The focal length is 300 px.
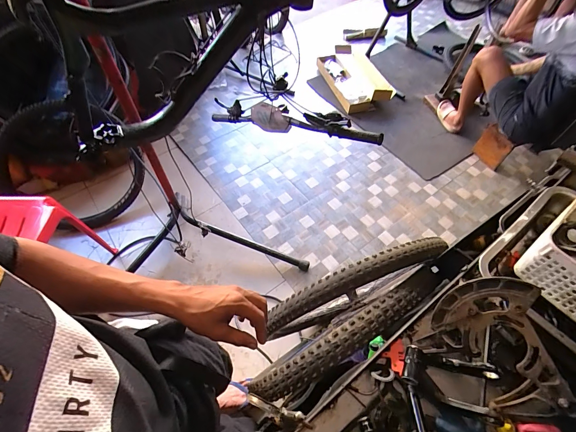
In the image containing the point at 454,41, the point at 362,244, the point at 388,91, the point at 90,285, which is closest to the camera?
the point at 90,285

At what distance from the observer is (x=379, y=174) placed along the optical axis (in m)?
1.77

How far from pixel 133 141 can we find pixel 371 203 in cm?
124.3

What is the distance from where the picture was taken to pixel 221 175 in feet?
5.91

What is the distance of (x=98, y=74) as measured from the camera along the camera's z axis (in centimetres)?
141.6

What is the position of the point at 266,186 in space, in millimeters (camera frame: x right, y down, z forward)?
(-124, -175, 1745)

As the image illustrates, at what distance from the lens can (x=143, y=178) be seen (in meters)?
1.52

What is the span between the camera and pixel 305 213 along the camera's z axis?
5.404ft

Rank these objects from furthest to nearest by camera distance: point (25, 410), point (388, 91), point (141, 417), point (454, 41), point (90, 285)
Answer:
1. point (454, 41)
2. point (388, 91)
3. point (90, 285)
4. point (141, 417)
5. point (25, 410)

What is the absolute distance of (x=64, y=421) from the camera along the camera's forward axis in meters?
0.22

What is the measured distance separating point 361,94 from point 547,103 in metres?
0.99

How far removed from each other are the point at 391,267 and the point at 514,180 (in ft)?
4.96

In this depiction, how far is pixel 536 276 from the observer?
416mm

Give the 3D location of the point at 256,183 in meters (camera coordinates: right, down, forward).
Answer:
(-0.189, -0.194, 1.758)

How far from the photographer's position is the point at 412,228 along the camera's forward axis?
5.343ft

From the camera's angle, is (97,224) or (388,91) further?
(388,91)

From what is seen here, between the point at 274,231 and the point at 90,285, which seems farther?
the point at 274,231

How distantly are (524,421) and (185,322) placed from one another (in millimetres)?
487

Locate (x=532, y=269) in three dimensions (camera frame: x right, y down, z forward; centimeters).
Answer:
(34.3, 7.5, 41.5)

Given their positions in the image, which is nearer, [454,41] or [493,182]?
[493,182]

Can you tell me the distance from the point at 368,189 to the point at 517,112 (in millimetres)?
821

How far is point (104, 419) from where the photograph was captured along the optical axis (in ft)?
0.84

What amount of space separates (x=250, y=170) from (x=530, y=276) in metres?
1.55
